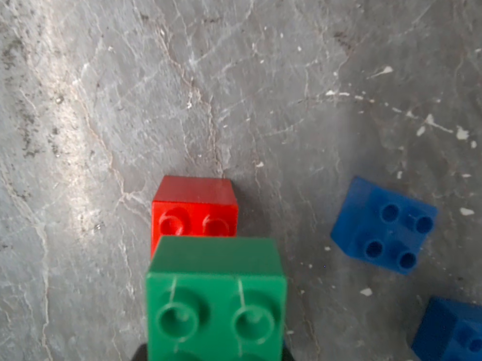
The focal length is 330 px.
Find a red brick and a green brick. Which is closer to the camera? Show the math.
Red brick: at (195, 198), depth ≈ 12.5 cm
Green brick: at (215, 287), depth ≈ 6.9 cm
Comparison: 6.9 < 12.5
Closer to the camera: green brick
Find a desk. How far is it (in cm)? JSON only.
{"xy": [20, 134], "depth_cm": 15.0}
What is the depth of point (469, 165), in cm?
15.8
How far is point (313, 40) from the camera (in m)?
0.14
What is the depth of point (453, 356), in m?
0.16
